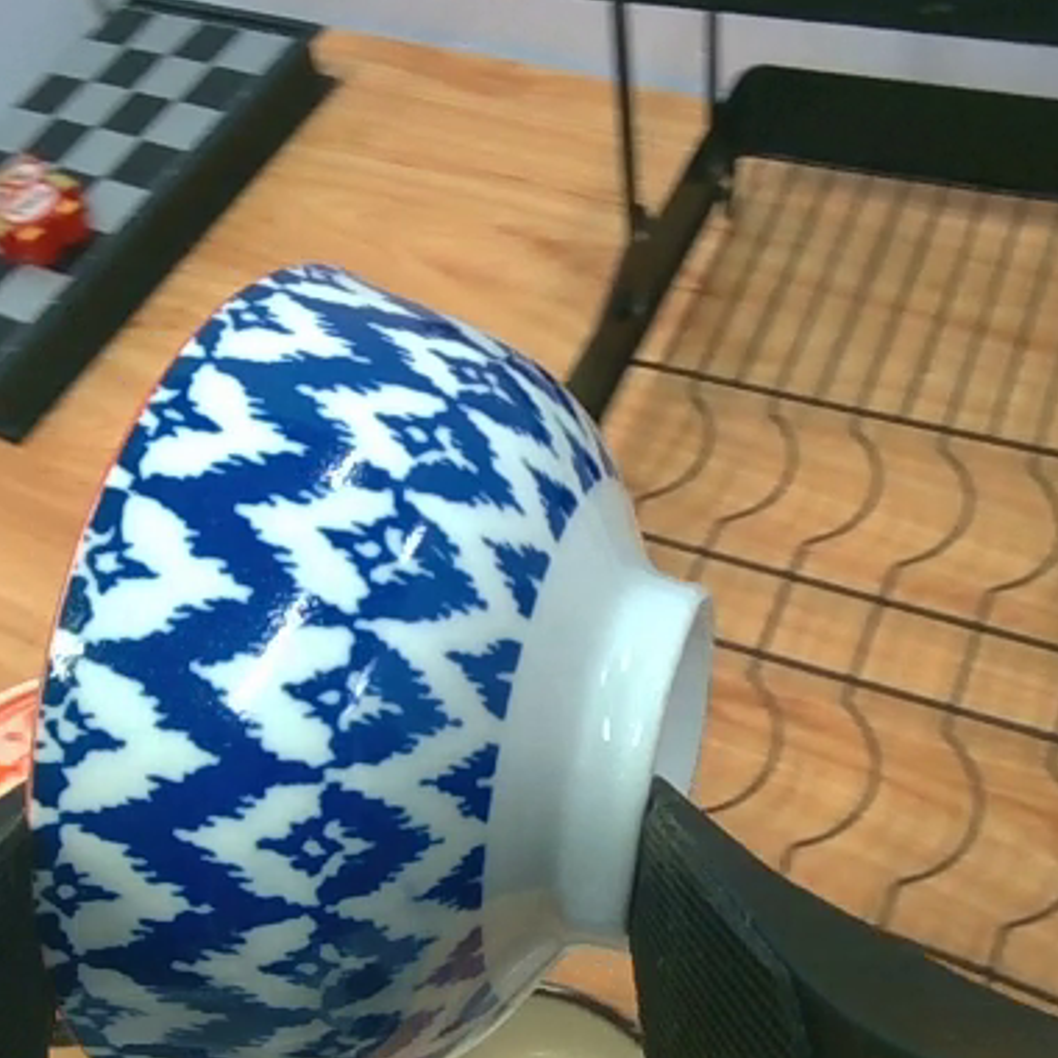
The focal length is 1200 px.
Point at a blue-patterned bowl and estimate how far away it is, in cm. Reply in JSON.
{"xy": [374, 677], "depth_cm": 11.0}
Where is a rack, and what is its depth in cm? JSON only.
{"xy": [931, 271], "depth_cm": 56.3}
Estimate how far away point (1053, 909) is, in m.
0.394
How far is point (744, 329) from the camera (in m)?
0.568
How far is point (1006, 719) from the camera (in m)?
0.429
